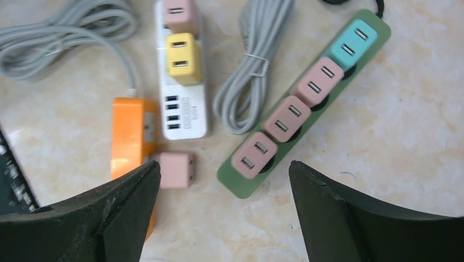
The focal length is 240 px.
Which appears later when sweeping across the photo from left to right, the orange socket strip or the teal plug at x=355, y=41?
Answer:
The teal plug.
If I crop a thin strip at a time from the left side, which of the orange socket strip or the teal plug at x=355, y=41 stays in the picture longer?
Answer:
The teal plug.
